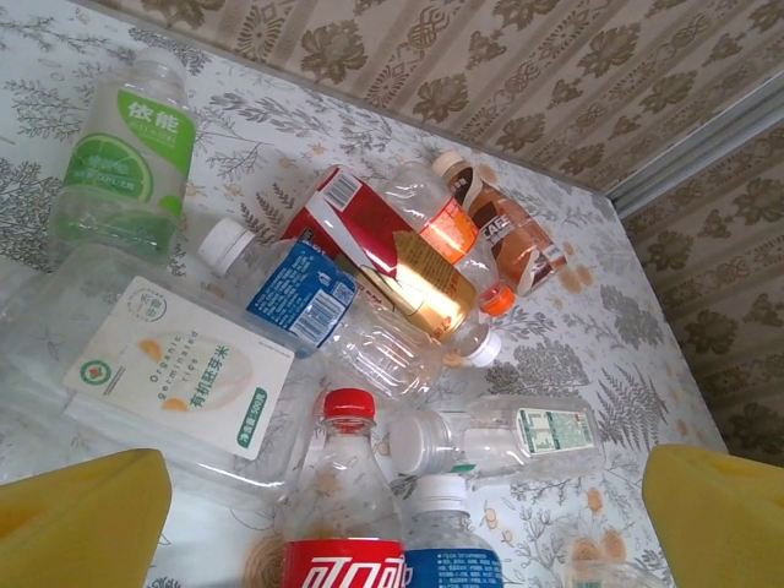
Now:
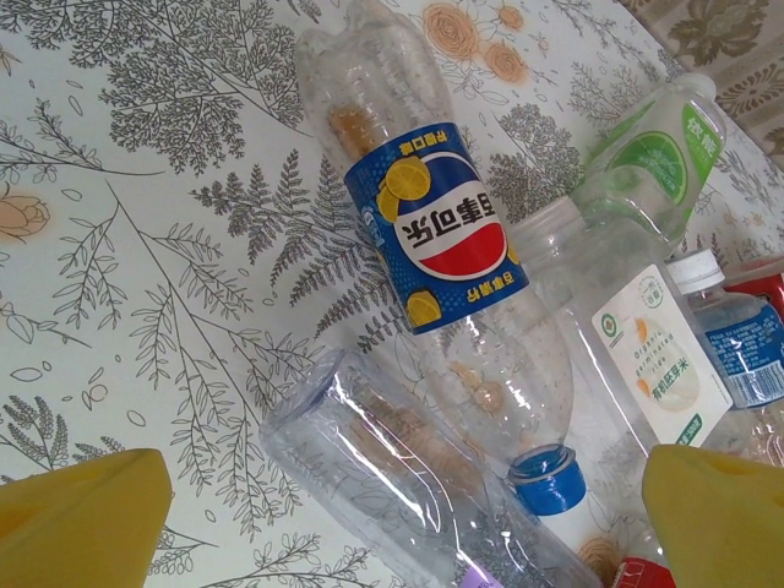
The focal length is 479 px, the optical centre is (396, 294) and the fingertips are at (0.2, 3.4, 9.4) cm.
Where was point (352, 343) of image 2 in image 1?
out of view
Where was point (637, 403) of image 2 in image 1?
[170, 427]
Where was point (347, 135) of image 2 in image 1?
out of view
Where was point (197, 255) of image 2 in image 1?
out of view
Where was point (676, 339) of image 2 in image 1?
[203, 333]
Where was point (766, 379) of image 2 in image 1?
[318, 312]
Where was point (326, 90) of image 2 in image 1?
out of view
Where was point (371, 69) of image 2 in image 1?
out of view
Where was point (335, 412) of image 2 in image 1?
out of view
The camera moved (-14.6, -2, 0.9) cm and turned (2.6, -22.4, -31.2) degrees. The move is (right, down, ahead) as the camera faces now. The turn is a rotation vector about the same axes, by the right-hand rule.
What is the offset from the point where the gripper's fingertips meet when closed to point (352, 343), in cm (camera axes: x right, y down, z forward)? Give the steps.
Match in image 1: out of view, so can't triangulate
Depth by eye ≈ 22.4 cm
Right of the camera = (x - centre x) × depth / focal length = (352 - 396) × 22.4 / 479 = -2.1 cm
Down from the camera = (y - centre y) × depth / focal length = (343 - 294) × 22.4 / 479 = 2.3 cm
Offset = (right, down, depth) - fingertips = (-2.1, 2.3, 22.4) - (0.2, 3.4, 9.4) = (-2.3, -1.1, 13.0) cm
Between the fingers? no
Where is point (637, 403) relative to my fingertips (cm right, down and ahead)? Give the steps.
Match in image 1: (170, 427)
Lens distortion: small
Without the rotation = (170, 427) rotated by (-2.6, 22.4, 31.2) degrees = (327, 357)
Disparity in x = 327 - 637 = -310 px
Pixels from centre = 327 - 396 = -69 px
Depth = (focal length × move right - pixels from centre × move ahead) / disparity = (479 × (-14.6) - (-69) × 0.9) / (-310) = (-6993.4 - (-62.1)) / (-310) = -6931.3 / (-310) = 22.4 cm
Right of the camera = (x - centre x) × depth / focal length = (637 - 396) × 22.4 / 479 = 11.3 cm
Down from the camera = (y - centre y) × depth / focal length = (403 - 294) × 22.4 / 479 = 5.1 cm
Offset = (right, down, depth) - fingertips = (11.3, 5.1, 22.4) - (0.2, 3.4, 9.4) = (11.1, 1.7, 13.0) cm
Between the fingers? no
